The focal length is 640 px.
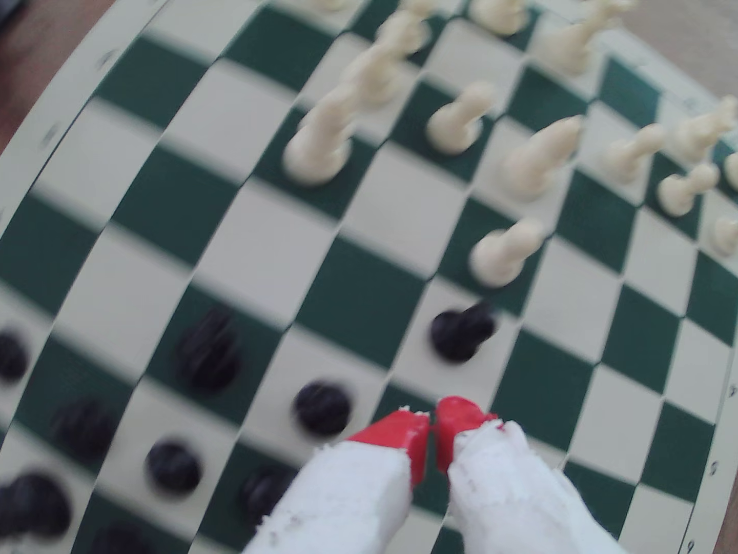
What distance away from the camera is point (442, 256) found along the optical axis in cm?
22.8

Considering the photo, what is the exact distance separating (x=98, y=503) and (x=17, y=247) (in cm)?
9.5

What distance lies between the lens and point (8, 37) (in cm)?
21.4

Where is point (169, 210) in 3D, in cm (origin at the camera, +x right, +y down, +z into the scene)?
(-7.0, -2.4, 21.1)

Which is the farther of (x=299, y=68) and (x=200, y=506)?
(x=299, y=68)

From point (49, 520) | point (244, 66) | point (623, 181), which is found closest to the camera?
point (49, 520)

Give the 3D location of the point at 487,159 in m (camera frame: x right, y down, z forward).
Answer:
(0.047, -0.047, 0.243)

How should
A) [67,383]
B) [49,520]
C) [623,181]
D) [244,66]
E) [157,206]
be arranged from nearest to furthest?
[49,520], [67,383], [157,206], [244,66], [623,181]

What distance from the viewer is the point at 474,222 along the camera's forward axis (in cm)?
23.5

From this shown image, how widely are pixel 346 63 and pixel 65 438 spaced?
0.176 m

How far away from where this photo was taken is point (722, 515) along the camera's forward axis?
0.222 meters

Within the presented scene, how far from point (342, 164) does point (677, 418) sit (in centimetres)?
17.0

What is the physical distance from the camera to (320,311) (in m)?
0.213

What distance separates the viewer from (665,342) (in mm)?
239

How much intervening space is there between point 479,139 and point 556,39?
0.238 feet

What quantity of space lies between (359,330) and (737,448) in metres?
0.183

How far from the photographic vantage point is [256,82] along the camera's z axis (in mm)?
231

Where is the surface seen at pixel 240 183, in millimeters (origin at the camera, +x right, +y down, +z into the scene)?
(-45, -33, 219)

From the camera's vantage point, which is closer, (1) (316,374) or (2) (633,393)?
(1) (316,374)

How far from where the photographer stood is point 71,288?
7.70 inches

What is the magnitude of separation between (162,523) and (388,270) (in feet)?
0.386

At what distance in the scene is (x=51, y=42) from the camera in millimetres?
217

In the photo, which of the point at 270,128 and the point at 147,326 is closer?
the point at 147,326
